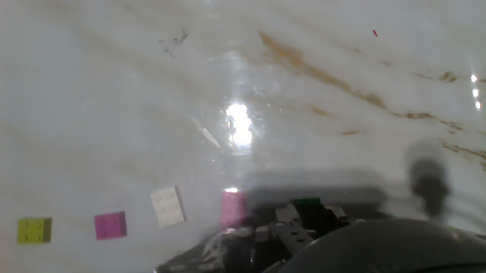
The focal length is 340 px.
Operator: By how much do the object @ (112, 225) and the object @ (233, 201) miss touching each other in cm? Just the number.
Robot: 6.1
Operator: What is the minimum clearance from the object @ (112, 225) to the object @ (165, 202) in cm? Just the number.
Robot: 2.1
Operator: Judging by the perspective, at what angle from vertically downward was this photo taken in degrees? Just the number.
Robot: 3
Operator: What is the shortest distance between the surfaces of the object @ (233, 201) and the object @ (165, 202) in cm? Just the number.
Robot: 2.3
